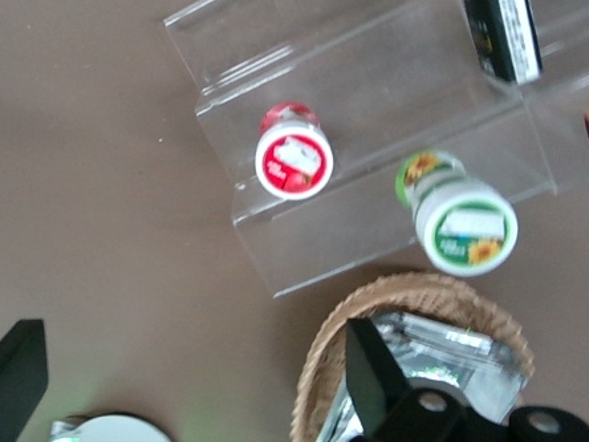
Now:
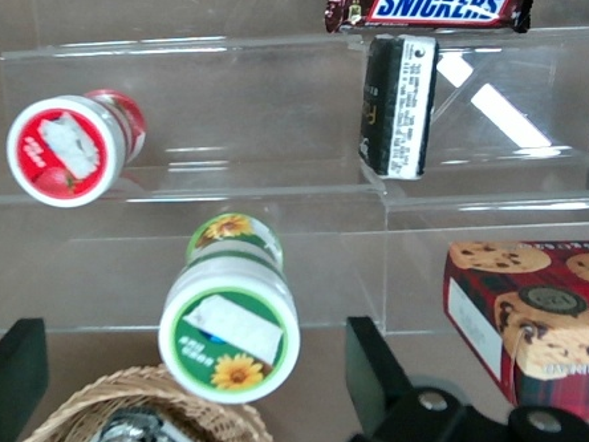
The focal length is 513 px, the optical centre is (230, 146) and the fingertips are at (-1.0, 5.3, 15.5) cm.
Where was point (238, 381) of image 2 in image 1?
[485, 256]
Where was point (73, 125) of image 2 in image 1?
[295, 142]
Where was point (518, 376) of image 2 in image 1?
out of view
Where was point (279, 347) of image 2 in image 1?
[504, 225]
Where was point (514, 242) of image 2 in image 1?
out of view
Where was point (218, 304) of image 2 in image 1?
[457, 215]
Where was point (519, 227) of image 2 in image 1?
out of view
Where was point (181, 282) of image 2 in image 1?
[423, 212]
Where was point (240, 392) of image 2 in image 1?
[488, 262]
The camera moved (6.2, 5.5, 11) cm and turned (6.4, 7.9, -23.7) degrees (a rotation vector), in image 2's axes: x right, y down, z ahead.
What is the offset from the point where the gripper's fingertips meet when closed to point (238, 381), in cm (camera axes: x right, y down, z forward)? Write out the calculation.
Same point in image 1: (485, 256)
Lens distortion: small
Corrected for the turn = (485, 256) rotated by (-6.4, -7.9, 23.7) degrees = (337, 388)
Shift in x = 337 − 238 = 99 px
Pixels from centre = 337 − 230 = 107 px
Depth = (focal length × move right − pixels from centre × move ahead) / shift = (513 × 6.2 − 107 × 11) / 99 = (3180.6 − 1177) / 99 = 2003.6 / 99 = 20.2 cm
Right of the camera = (x − centre x) × depth / focal length = (238 − 230) × 20.2 / 513 = 0.3 cm
Down from the camera = (y − centre y) × depth / focal length = (381 − 146) × 20.2 / 513 = 9.3 cm
From the fingertips = (right, down, depth) − fingertips = (0.3, 9.3, 20.2) − (-1.0, 5.3, 15.5) = (1.3, 4.0, 4.7) cm
Between the fingers? no
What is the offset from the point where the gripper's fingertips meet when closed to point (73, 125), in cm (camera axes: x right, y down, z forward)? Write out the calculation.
Same point in image 1: (295, 142)
Lens distortion: small
Corrected for the turn = (295, 142) rotated by (-6.4, -7.9, 23.7) degrees = (210, 210)
Shift in x = 210 − 73 = 137 px
Pixels from centre = 210 − 230 = -20 px
Depth = (focal length × move right − pixels from centre × move ahead) / shift = (513 × 6.2 − (-20) × 11) / 137 = (3180.6 − (-220)) / 137 = 3400.6 / 137 = 24.8 cm
Right of the camera = (x − centre x) × depth / focal length = (73 − 230) × 24.8 / 513 = -7.6 cm
Down from the camera = (y − centre y) × depth / focal length = (125 − 146) × 24.8 / 513 = -1.0 cm
From the fingertips = (right, down, depth) − fingertips = (-7.6, -1.0, 24.8) − (-1.0, 5.3, 15.5) = (-6.6, -6.3, 9.3) cm
Between the fingers? no
